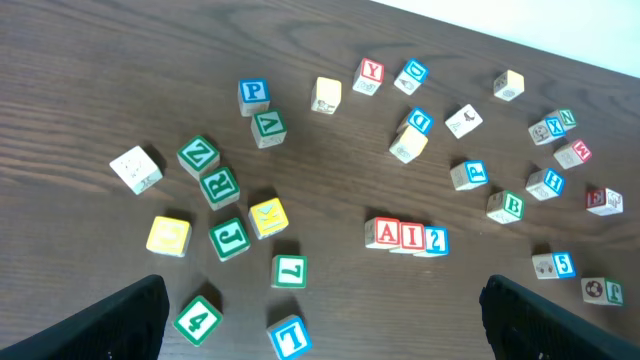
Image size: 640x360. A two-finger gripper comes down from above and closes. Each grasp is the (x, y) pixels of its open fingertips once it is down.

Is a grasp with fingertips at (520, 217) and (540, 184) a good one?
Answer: No

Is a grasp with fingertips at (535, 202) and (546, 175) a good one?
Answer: Yes

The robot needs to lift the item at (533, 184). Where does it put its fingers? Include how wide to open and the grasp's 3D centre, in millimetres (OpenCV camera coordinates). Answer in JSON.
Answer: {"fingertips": [[521, 171], [555, 201]], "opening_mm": 66, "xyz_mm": [309, 8, 461]}

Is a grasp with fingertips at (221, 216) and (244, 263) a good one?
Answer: Yes

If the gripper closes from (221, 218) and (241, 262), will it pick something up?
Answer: Yes

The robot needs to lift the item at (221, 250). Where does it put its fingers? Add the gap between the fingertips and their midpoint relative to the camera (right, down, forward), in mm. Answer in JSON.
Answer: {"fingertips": [[215, 218], [246, 263]], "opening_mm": 55, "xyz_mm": [-92, 60, 324]}

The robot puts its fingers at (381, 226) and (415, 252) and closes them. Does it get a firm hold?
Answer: No

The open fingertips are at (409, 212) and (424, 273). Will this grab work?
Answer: Yes

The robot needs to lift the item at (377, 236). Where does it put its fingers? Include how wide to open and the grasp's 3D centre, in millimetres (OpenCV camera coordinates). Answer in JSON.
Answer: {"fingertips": [[401, 262], [402, 217]], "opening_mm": 52, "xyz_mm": [91, 69, 376]}

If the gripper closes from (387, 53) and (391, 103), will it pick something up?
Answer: No

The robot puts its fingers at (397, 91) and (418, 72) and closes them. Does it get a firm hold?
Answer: Yes

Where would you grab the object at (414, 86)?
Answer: [[392, 69], [422, 91]]

